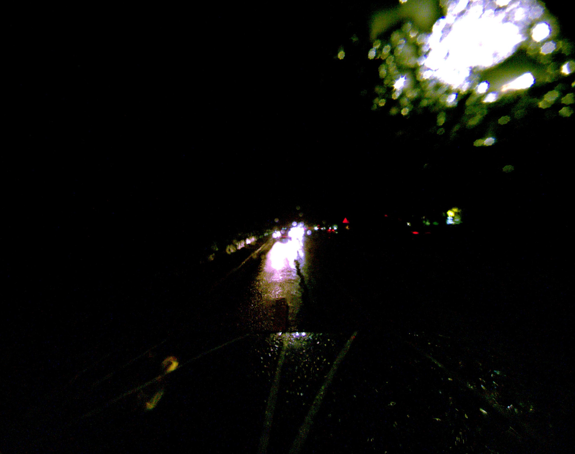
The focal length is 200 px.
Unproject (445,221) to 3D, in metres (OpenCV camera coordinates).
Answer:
(48.98, -2.38, 63.08)

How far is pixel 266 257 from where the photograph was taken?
11.5 m

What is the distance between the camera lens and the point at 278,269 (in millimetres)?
8035

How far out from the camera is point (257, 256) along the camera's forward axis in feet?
38.4

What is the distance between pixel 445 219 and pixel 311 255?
70588 mm

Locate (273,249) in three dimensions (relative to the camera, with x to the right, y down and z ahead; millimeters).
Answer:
(-1167, 1514, 15161)

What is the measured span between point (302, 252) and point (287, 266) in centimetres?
457

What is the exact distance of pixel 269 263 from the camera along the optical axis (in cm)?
952

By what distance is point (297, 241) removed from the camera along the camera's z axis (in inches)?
898

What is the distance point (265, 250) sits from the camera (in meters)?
14.8

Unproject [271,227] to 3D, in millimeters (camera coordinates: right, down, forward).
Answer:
(-3514, -437, 40427)

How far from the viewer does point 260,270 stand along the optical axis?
26.5 feet

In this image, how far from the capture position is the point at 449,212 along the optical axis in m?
68.7

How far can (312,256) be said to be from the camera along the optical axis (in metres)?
11.4

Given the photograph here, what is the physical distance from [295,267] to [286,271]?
74 cm
